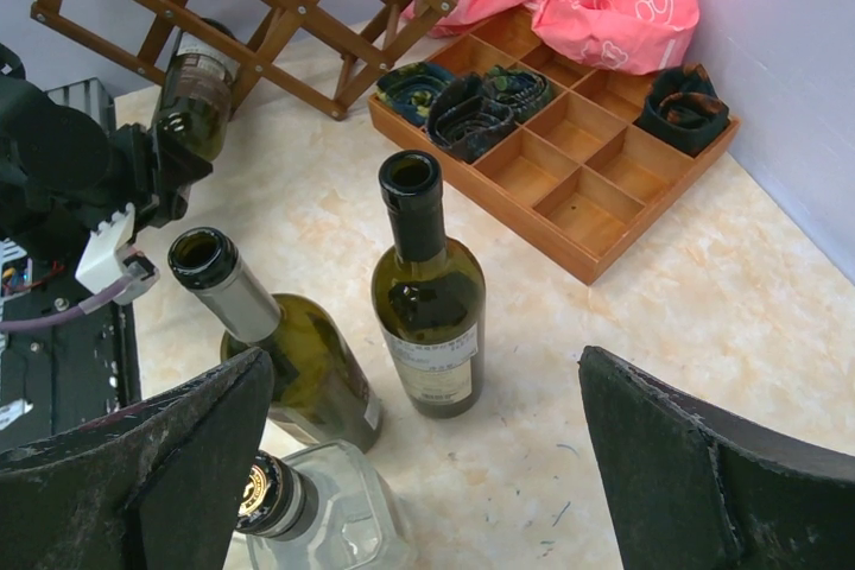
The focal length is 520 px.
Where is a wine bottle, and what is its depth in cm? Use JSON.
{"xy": [426, 273], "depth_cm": 29.4}
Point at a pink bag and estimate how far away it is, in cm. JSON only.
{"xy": [612, 35], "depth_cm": 57.3}
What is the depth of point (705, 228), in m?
0.556
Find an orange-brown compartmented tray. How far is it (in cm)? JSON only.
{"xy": [581, 178], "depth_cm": 56.1}
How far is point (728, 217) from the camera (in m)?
0.561
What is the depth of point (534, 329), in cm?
51.1
